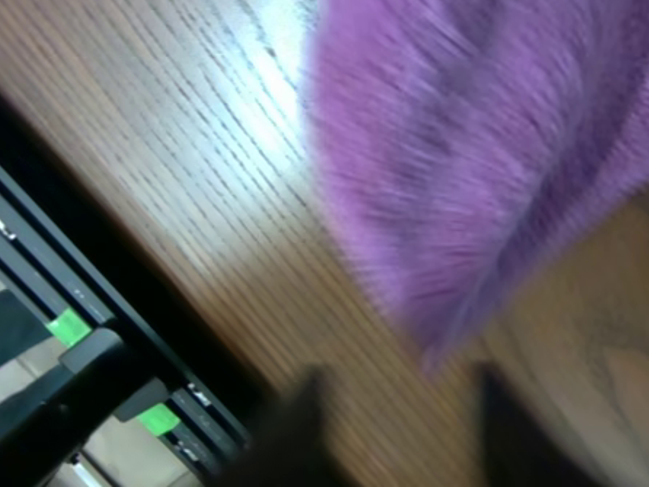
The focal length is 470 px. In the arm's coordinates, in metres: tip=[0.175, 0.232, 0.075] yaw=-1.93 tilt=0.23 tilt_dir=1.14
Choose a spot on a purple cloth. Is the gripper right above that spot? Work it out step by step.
Purple cloth: at (526, 82)
Spot straight below the gripper: (449, 226)
Gap right in the picture ≈ 0.022 m
Gap up in the picture ≈ 0.052 m
Picture right, in the arm's axes = (cos(yaw), sin(yaw)) = (cos(-1.93), sin(-1.93)) = (-0.352, -0.936)
Picture up, in the arm's axes = (-sin(yaw), cos(yaw)) = (0.936, -0.352)
Move = gap right × picture right + gap up × picture up = 0.022 × (-0.352, -0.936) + 0.052 × (0.936, -0.352) = (0.041, -0.039) m
Goal = tip + move = (0.175, 0.232) + (0.041, -0.039) = (0.216, 0.193) m
Distance to move = √(0.041² + (-0.039)²) = 0.057 m
Lined up (within 0.02 m)? 0.057 ≥ 0.02, so no
